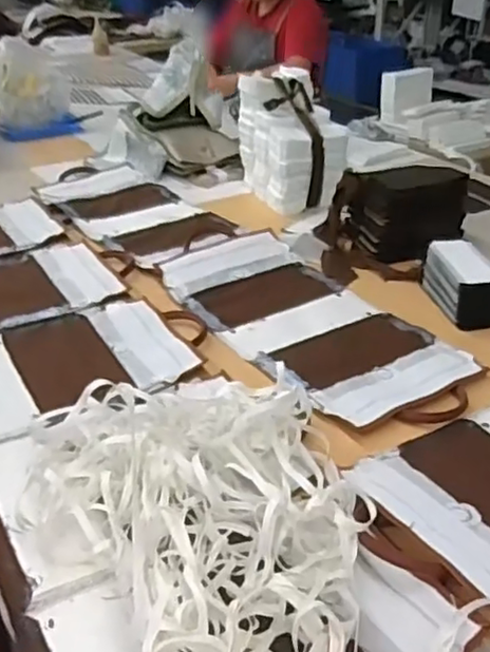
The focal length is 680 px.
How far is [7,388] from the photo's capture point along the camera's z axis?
2.855 ft

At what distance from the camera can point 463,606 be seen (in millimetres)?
532

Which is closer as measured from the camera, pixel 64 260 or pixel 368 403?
pixel 368 403

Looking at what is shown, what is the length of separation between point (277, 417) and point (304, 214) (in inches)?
30.77

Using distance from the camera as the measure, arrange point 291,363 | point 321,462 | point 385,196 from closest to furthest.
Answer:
point 321,462 → point 291,363 → point 385,196

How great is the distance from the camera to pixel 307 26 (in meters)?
2.250

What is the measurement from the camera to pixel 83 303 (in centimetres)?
107.3

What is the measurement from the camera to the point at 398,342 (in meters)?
0.951

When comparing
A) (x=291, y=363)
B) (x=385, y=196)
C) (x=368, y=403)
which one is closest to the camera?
(x=368, y=403)

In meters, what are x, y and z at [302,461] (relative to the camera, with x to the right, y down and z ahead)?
(0.061, 0.144, 0.703)

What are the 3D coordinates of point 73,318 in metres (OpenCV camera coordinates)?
(-0.252, -0.009, 1.032)

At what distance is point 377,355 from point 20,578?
0.535m

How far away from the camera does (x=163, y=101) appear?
1.646 meters

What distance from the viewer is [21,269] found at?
1188 millimetres

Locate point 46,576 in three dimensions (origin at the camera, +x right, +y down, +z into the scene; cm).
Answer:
(-18.0, 22.8, 60.9)

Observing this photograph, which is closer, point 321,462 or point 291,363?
point 321,462

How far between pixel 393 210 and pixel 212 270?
320 millimetres

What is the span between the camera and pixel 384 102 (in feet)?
6.446

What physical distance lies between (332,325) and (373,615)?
20.49 inches

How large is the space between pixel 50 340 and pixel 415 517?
547 millimetres

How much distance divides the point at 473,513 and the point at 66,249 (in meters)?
0.865

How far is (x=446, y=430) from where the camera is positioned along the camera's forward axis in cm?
77.9

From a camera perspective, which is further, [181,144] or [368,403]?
[181,144]
